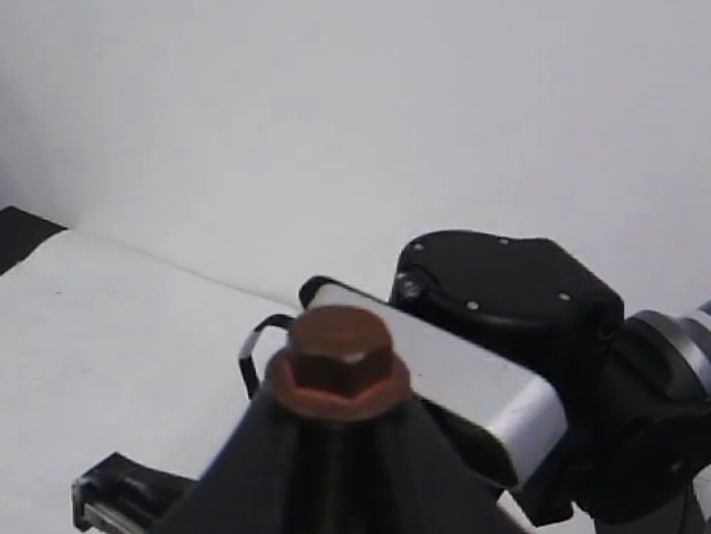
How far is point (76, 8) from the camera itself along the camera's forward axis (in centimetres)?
69.6

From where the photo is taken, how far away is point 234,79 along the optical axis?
2.284 feet

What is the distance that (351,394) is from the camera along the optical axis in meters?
0.10

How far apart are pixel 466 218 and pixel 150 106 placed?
316 millimetres

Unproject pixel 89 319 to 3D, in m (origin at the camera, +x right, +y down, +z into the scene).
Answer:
(-0.242, 0.048, 0.705)

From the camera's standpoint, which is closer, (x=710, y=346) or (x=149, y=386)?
(x=710, y=346)

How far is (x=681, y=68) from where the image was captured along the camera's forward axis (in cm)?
60.6

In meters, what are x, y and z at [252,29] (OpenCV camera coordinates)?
(-0.090, -0.208, 0.668)

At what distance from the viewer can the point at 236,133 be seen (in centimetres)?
72.3

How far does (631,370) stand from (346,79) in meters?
0.42

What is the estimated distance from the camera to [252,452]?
9.3 centimetres

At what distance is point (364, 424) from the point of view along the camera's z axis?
0.10 m

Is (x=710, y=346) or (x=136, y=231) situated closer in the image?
(x=710, y=346)

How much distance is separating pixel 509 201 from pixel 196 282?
1.101 feet

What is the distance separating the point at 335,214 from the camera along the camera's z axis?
74.0 cm

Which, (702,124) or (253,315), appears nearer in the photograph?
(702,124)

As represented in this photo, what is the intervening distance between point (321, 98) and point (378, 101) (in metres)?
0.05

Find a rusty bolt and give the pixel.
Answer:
(340, 364)
